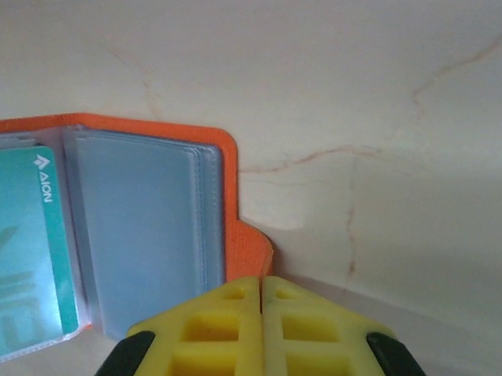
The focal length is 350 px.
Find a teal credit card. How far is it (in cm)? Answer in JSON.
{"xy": [26, 306], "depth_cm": 13.3}
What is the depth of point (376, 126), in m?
0.086
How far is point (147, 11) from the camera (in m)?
0.110
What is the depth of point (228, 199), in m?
0.113
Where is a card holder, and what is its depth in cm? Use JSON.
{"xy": [157, 237], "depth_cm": 12.6}
